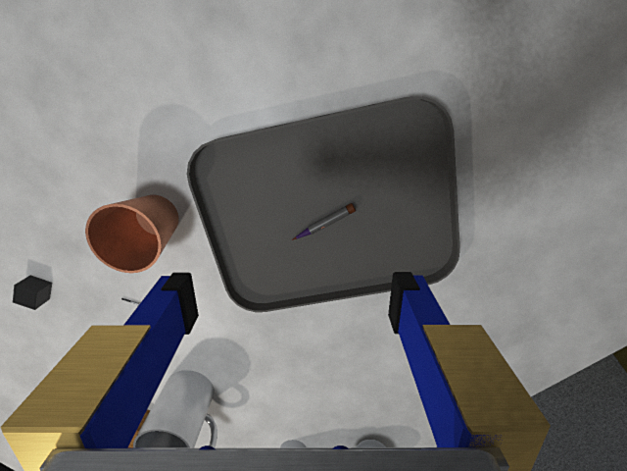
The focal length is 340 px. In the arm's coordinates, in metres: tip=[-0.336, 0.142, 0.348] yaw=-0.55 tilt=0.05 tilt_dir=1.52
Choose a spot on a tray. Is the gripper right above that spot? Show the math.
Tray: pixel (316, 182)
Spot straight below the gripper: (310, 179)
Offset right in the image ≈ 0.008 m
Offset up in the image ≈ -0.003 m
Image right, in the arm's axes = (cos(yaw), sin(yaw)) = (cos(-0.55), sin(-0.55)) = (0.853, -0.523)
Image up, in the arm's axes = (-sin(yaw), cos(yaw)) = (0.523, 0.853)
Move = offset right · image right + offset up · image up = 0.008 · (0.853, -0.523) + (-0.003) · (0.523, 0.853) = (0.005, -0.007) m
Target = tip + move = (-0.336, 0.142) + (0.005, -0.007) = (-0.331, 0.135) m
Length of the move = √(0.005² + (-0.007)²) = 0.009 m
Lined up (within 0.02 m)? 0.009 < 0.02, so yes
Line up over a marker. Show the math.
Marker: pixel (327, 221)
Spot straight below the gripper: (310, 179)
Offset right in the image ≈ 0.021 m
Offset up in the image ≈ -0.050 m
Image right, in the arm's axes = (cos(yaw), sin(yaw)) = (cos(-0.55), sin(-0.55)) = (0.853, -0.523)
Image up, in the arm's axes = (-sin(yaw), cos(yaw)) = (0.523, 0.853)
Move = offset right · image right + offset up · image up = 0.021 · (0.853, -0.523) + (-0.050) · (0.523, 0.853) = (-0.008, -0.054) m
Target = tip + move = (-0.336, 0.142) + (-0.008, -0.054) = (-0.344, 0.088) m
Length of the move = √((-0.008)² + (-0.054)²) = 0.055 m
Already lined up (within 0.02 m)? 0.055 ≥ 0.02, so no
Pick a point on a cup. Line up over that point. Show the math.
Cup: pixel (131, 233)
Spot straight below the gripper: (310, 179)
Offset right in the image ≈ -0.224 m
Offset up in the image ≈ -0.063 m
Image right, in the arm's axes = (cos(yaw), sin(yaw)) = (cos(-0.55), sin(-0.55)) = (0.853, -0.523)
Image up, in the arm's axes = (-sin(yaw), cos(yaw)) = (0.523, 0.853)
Move = offset right · image right + offset up · image up = -0.224 · (0.853, -0.523) + (-0.063) · (0.523, 0.853) = (-0.224, 0.063) m
Target = tip + move = (-0.336, 0.142) + (-0.224, 0.063) = (-0.560, 0.205) m
Length of the move = √((-0.224)² + 0.063²) = 0.233 m
Already lined up (within 0.02 m)? 0.233 ≥ 0.02, so no
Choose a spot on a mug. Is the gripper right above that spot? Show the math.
Mug: pixel (178, 413)
Spot straight below the gripper: (310, 179)
Offset right in the image ≈ -0.181 m
Offset up in the image ≈ -0.309 m
Image right, in the arm's axes = (cos(yaw), sin(yaw)) = (cos(-0.55), sin(-0.55)) = (0.853, -0.523)
Image up, in the arm's axes = (-sin(yaw), cos(yaw)) = (0.523, 0.853)
Move = offset right · image right + offset up · image up = -0.181 · (0.853, -0.523) + (-0.309) · (0.523, 0.853) = (-0.316, -0.169) m
Target = tip + move = (-0.336, 0.142) + (-0.316, -0.169) = (-0.652, -0.027) m
Length of the move = √((-0.316)² + (-0.169)²) = 0.358 m
Lined up (within 0.02 m)? 0.358 ≥ 0.02, so no
